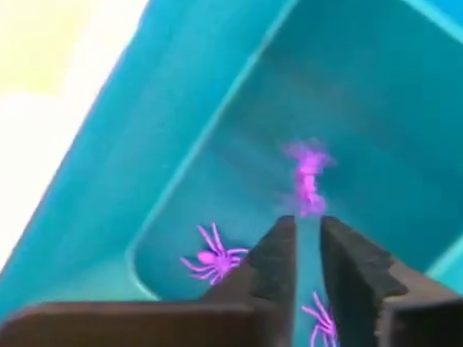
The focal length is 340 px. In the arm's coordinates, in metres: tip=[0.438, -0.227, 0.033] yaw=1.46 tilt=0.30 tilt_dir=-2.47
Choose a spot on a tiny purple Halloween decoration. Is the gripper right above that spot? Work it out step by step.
Tiny purple Halloween decoration: pixel (313, 159)
Going straight down, the gripper lands at: (322, 204)
Error right in the picture ~ -0.004 m
Error up in the picture ~ 0.019 m
Picture right, in the arm's axes = (cos(yaw), sin(yaw)) = (cos(1.46), sin(1.46)) = (0.111, 0.994)
Picture up, in the arm's axes = (-sin(yaw), cos(yaw)) = (-0.994, 0.111)
Move = error right * picture right + error up * picture up = -0.004 * (0.111, 0.994) + 0.019 * (-0.994, 0.111) = (-0.019, -0.002) m
Target = tip + move = (0.438, -0.227) + (-0.019, -0.002) = (0.419, -0.229) m
Distance to move = sqrt((-0.019)**2 + (-0.002)**2) = 0.019 m
Lined up (within 0.02 m)? 0.019 < 0.02, so yes
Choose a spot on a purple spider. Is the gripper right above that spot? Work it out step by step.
Purple spider: pixel (218, 259)
Going straight down, the gripper lands at: (322, 204)
Error right in the picture ~ -0.047 m
Error up in the picture ~ -0.029 m
Picture right, in the arm's axes = (cos(yaw), sin(yaw)) = (cos(1.46), sin(1.46)) = (0.111, 0.994)
Picture up, in the arm's axes = (-sin(yaw), cos(yaw)) = (-0.994, 0.111)
Move = error right * picture right + error up * picture up = -0.047 * (0.111, 0.994) + (-0.029) * (-0.994, 0.111) = (0.024, -0.050) m
Target = tip + move = (0.438, -0.227) + (0.024, -0.050) = (0.462, -0.277) m
Distance to move = sqrt(0.024**2 + (-0.050)**2) = 0.055 m
Lined up (within 0.02 m)? 0.055 >= 0.02, so no
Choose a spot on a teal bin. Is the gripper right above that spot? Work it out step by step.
Teal bin: pixel (260, 67)
Going straight down, the gripper lands at: (322, 204)
Error right in the picture ~ -0.025 m
Error up in the picture ~ 0.056 m
Picture right, in the arm's axes = (cos(yaw), sin(yaw)) = (cos(1.46), sin(1.46)) = (0.111, 0.994)
Picture up, in the arm's axes = (-sin(yaw), cos(yaw)) = (-0.994, 0.111)
Move = error right * picture right + error up * picture up = -0.025 * (0.111, 0.994) + 0.056 * (-0.994, 0.111) = (-0.058, -0.019) m
Target = tip + move = (0.438, -0.227) + (-0.058, -0.019) = (0.380, -0.246) m
Distance to move = sqrt((-0.058)**2 + (-0.019)**2) = 0.061 m
Lined up (within 0.02 m)? 0.061 >= 0.02, so no
